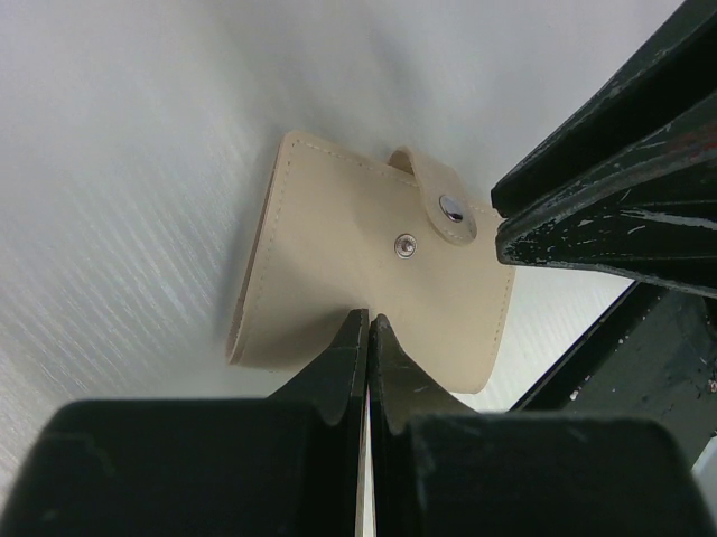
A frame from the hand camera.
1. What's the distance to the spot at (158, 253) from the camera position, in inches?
5.2 in
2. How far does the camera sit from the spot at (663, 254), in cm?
11.4 cm
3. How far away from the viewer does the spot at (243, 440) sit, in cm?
3.2 cm
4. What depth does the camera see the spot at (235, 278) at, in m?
0.143 m
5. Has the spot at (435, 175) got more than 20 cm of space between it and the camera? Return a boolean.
false
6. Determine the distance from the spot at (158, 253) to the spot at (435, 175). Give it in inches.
3.7 in
